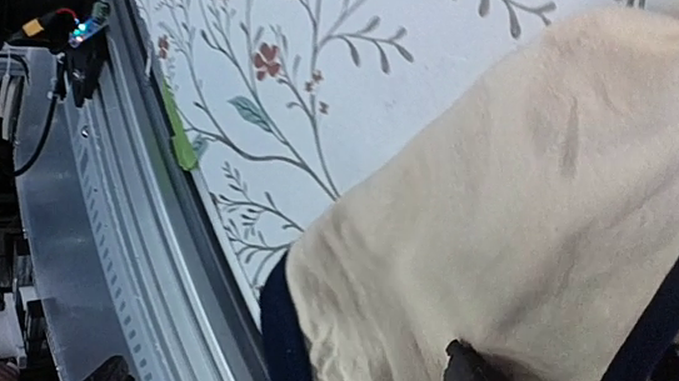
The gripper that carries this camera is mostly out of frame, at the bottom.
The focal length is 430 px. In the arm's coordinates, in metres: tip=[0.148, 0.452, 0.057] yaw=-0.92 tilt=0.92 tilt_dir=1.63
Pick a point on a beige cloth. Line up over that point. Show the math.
Beige cloth: at (520, 231)
Where the gripper would land: (369, 341)
Offset right in the image ≈ 0.042 m
Offset up in the image ≈ 0.036 m
Image right, in the arm's axes = (cos(yaw), sin(yaw)) = (cos(-0.92), sin(-0.92)) = (0.606, -0.796)
Image up, in the arm's axes = (-sin(yaw), cos(yaw)) = (0.796, 0.606)
Move = offset right × image right + offset up × image up = 0.042 × (0.606, -0.796) + 0.036 × (0.796, 0.606) = (0.054, -0.012) m
Goal = tip + move = (0.148, 0.452) + (0.054, -0.012) = (0.202, 0.440) m
Length of the move = √(0.054² + (-0.012)²) = 0.055 m
Lined up before the move (within 0.02 m)? 0.055 ≥ 0.02, so no
